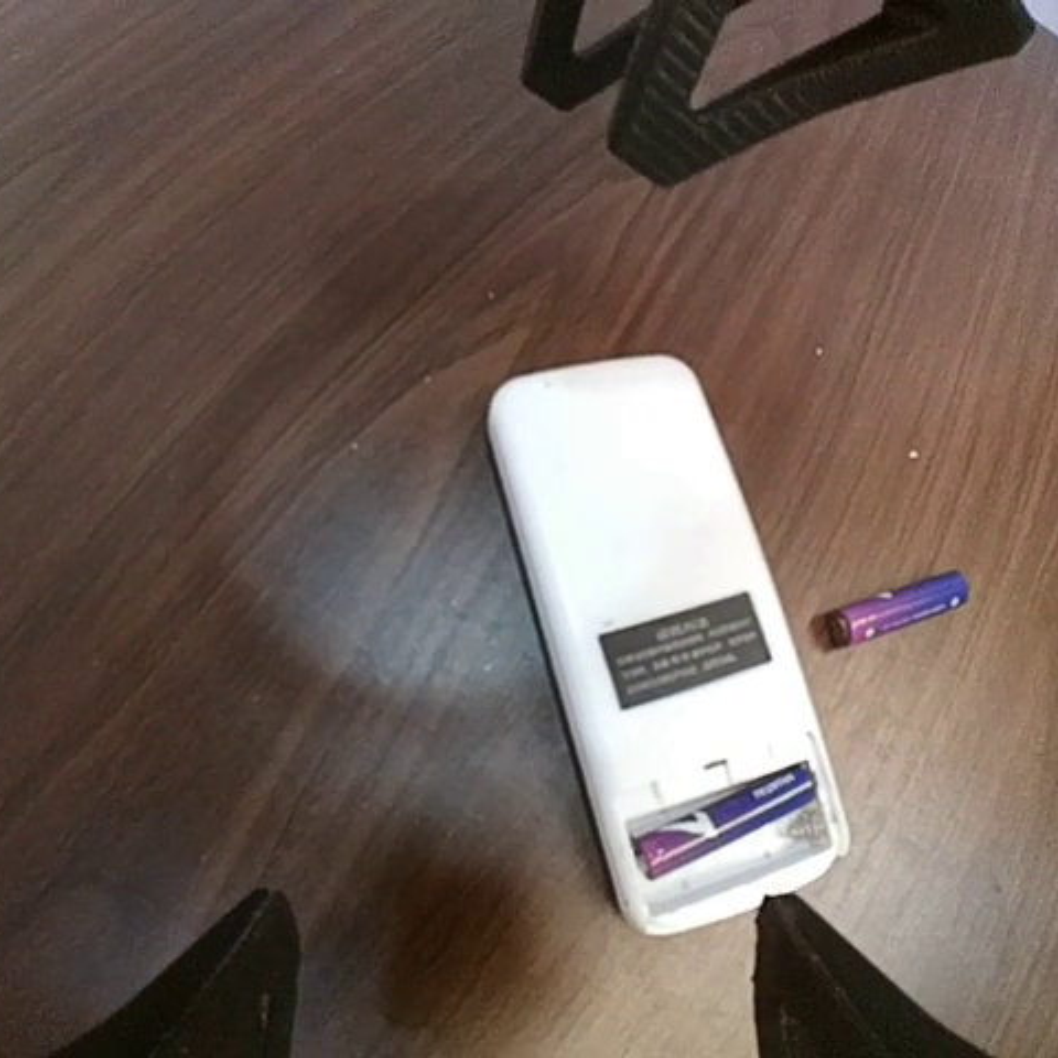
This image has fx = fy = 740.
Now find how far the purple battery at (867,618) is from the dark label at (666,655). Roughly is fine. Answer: about 6 centimetres
